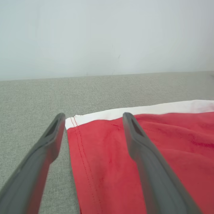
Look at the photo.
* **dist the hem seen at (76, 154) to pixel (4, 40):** 449 millimetres
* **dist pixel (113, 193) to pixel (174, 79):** 386 millimetres
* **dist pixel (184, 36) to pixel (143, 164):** 676 millimetres
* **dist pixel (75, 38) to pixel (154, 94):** 318 millimetres
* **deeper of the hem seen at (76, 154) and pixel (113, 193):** The hem seen at (76, 154)
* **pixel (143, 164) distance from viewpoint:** 75 millimetres
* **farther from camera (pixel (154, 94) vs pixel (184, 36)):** Pixel (184, 36)
